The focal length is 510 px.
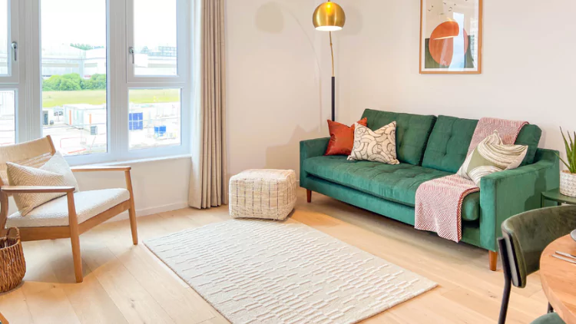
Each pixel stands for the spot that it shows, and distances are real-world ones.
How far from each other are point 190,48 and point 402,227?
7.92 feet

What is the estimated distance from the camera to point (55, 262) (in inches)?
131

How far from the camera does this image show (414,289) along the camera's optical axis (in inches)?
114

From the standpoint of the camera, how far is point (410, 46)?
15.5 ft

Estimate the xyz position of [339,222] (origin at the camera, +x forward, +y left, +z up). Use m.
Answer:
(4.25, -0.43, -0.50)

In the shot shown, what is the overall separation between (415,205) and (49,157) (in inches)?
100

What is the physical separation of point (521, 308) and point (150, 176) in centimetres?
304

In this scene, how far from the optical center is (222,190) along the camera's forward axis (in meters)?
4.77

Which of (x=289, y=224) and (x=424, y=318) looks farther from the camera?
(x=289, y=224)

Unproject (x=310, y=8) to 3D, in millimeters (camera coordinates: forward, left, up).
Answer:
(5316, -236, 1598)

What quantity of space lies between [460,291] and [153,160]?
2719 millimetres

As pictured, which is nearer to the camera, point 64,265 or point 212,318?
point 212,318

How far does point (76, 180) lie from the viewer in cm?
381

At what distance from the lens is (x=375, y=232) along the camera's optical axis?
157 inches

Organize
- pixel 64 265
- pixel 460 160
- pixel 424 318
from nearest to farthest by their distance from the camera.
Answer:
1. pixel 424 318
2. pixel 64 265
3. pixel 460 160

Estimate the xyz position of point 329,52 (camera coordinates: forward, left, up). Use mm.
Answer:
(5492, -443, 1179)

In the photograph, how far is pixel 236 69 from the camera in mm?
4816

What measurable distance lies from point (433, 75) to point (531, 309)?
243 cm

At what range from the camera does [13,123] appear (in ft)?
12.4

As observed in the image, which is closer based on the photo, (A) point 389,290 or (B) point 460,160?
(A) point 389,290

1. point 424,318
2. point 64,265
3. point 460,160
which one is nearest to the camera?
point 424,318

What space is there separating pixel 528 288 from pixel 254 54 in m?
3.17

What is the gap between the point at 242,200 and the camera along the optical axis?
420 centimetres
